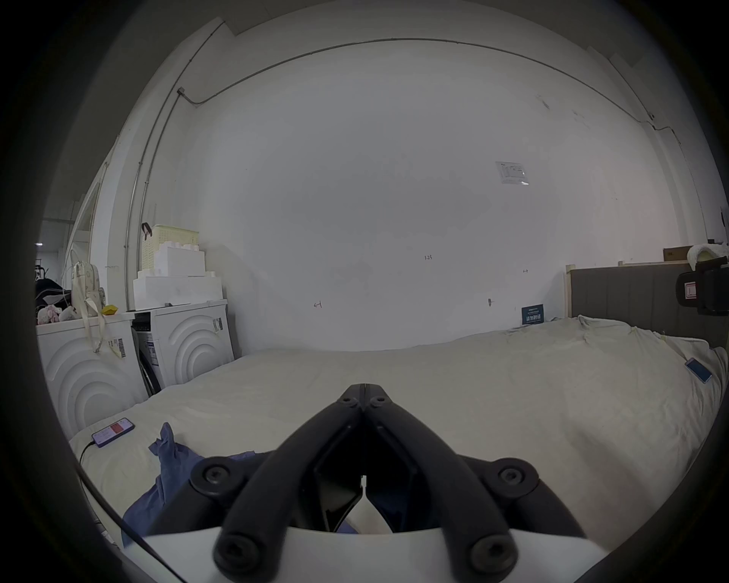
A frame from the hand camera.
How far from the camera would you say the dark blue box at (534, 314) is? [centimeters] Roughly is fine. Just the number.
105
